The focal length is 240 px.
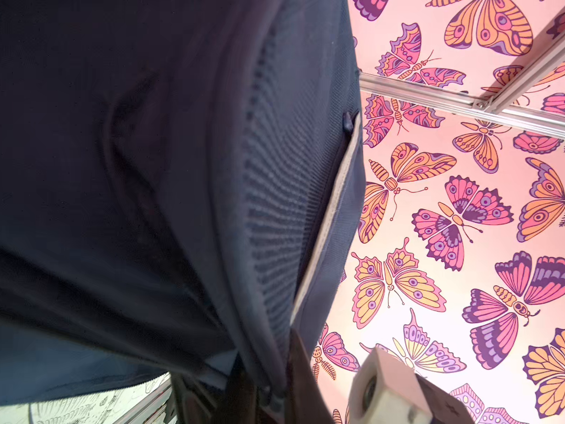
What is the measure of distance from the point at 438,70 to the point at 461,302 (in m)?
0.570

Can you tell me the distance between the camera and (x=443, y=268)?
2.197 feet

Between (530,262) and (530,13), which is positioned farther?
(530,262)

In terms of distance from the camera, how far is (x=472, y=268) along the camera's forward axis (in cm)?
65.5

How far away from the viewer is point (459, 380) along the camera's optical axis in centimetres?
63.8

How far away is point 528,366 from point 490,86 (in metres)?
0.646

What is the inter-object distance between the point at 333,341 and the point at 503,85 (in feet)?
2.501

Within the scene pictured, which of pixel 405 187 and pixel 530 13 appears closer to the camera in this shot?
pixel 530 13

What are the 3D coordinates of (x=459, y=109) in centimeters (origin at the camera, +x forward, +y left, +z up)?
(68.3, -49.4, 27.0)

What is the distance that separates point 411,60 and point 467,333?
0.676 m

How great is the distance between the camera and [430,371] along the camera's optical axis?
0.654m

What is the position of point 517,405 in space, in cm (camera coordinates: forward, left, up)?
(61.0, -56.1, -43.2)

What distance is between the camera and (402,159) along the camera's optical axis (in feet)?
2.361

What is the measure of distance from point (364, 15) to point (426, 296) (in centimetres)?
68.0

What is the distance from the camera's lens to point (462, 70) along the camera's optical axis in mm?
603

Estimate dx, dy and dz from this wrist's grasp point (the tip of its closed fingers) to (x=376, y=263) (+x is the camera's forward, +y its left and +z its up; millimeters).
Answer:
(612, -275, -91)

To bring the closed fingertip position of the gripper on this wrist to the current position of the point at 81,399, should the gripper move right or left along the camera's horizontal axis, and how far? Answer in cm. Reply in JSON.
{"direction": "left", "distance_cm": 17.4}

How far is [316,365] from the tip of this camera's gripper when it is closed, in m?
0.733

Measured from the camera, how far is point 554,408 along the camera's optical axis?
23.41 inches

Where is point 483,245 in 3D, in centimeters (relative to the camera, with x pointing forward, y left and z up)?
(65.5, -52.8, -8.0)

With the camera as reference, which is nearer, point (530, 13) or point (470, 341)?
point (530, 13)

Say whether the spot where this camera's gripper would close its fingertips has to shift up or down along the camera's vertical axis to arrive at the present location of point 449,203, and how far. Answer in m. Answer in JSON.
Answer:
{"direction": "up", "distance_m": 0.072}

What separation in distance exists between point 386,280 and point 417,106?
0.490 m

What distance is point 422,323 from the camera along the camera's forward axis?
2.191 feet

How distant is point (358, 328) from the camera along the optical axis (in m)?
0.700
